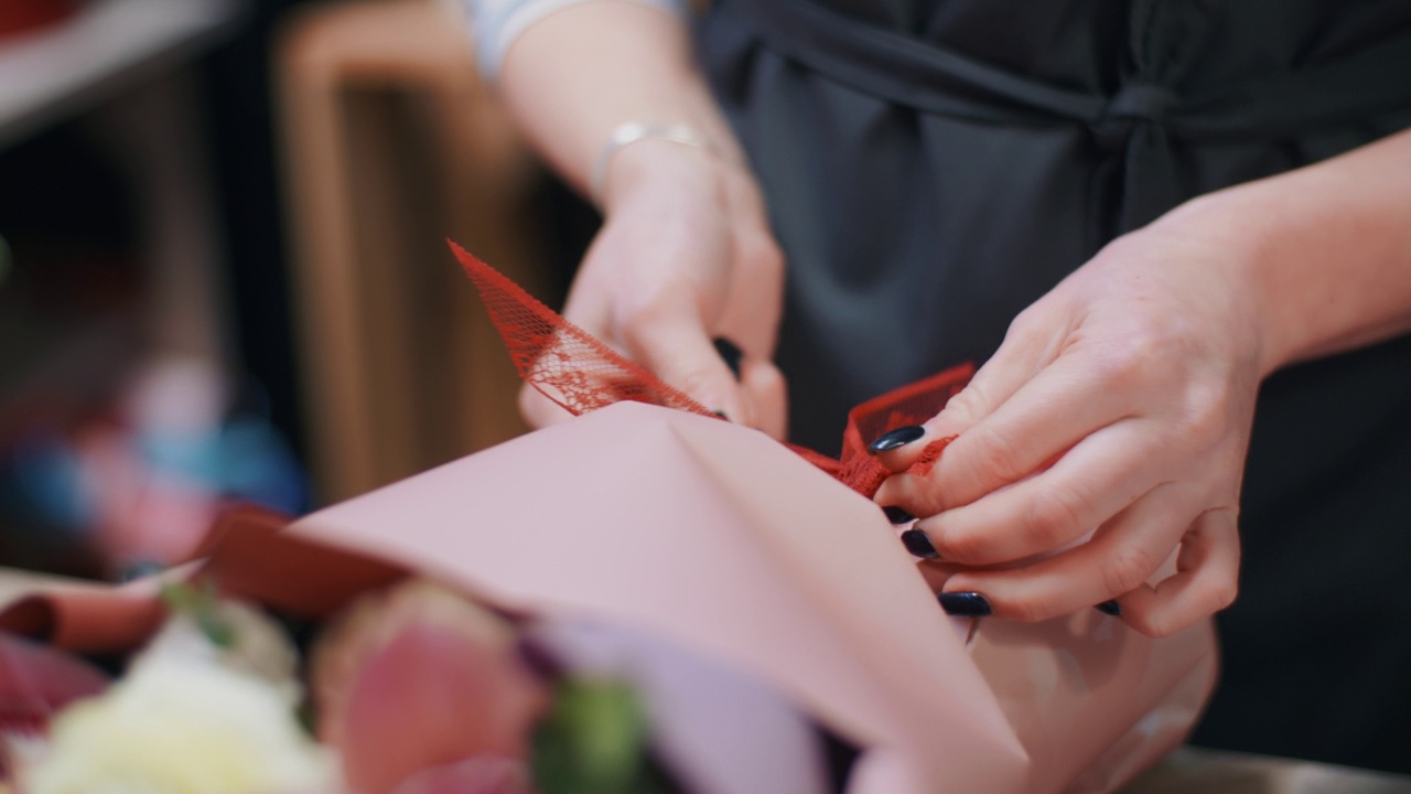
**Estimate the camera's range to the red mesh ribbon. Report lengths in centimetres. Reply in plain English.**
The camera is separated from the red mesh ribbon by 56.3 cm.

